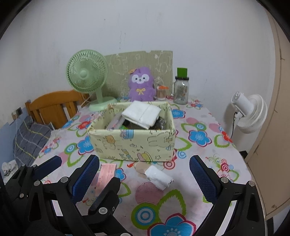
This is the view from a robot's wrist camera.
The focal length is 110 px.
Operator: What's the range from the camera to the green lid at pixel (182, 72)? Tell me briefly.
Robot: Looking through the camera, the green lid at pixel (182, 72) is about 47.0 cm away.
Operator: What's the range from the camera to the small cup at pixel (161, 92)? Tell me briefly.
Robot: Looking through the camera, the small cup at pixel (161, 92) is about 58.3 cm away.
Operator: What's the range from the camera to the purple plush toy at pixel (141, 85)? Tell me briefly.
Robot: Looking through the camera, the purple plush toy at pixel (141, 85) is about 53.6 cm away.
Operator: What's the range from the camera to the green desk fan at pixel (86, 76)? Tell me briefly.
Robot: Looking through the camera, the green desk fan at pixel (86, 76) is about 41.1 cm away.
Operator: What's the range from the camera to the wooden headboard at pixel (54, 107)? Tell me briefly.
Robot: Looking through the camera, the wooden headboard at pixel (54, 107) is about 72.1 cm away.
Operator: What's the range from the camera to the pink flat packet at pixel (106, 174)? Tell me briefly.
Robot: Looking through the camera, the pink flat packet at pixel (106, 174) is about 23.0 cm away.
